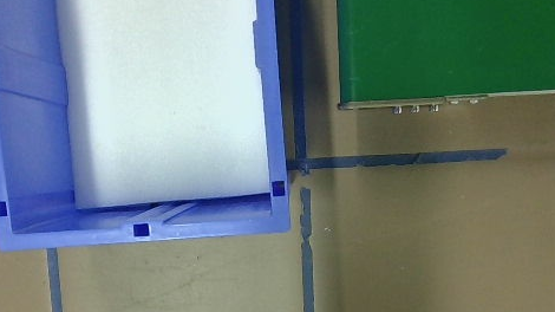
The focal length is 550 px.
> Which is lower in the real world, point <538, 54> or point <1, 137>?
It's point <538, 54>.
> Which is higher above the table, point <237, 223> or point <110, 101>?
Point <237, 223> is higher.
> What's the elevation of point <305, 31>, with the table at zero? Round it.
Its height is 0 cm.
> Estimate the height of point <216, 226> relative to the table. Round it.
Its height is 13 cm.
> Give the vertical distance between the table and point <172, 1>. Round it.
Its height is 3 cm.
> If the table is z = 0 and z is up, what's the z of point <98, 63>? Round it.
It's 3 cm up.
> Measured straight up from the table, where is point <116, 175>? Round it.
It's 3 cm up.
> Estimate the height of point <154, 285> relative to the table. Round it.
It's 0 cm up.
